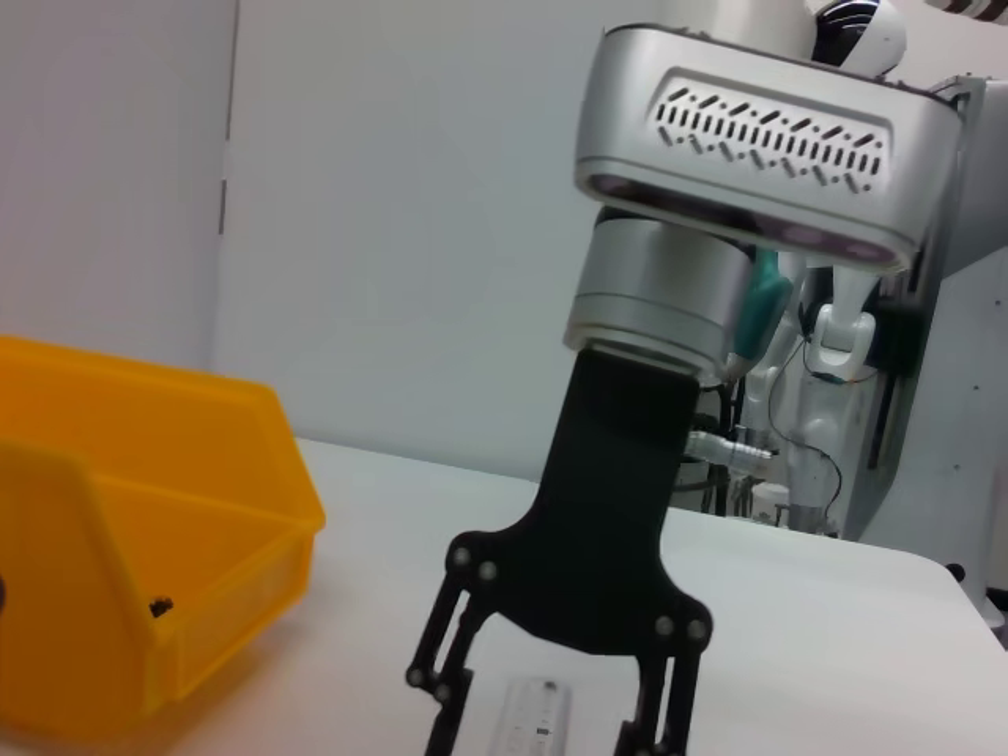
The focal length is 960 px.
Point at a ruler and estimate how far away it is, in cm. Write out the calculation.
Position in the image: (534, 730)
Endpoints: (498, 716), (569, 716)
Size in pixels = 569 - 498 = 71 px
Real size: about 3.3 cm
Distance from the camera = focal length * real size / size in pixels = 960 * 3.3 / 71 = 44.6 cm
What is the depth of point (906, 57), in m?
2.309
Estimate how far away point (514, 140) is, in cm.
73.8
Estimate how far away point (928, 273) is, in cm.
186.1
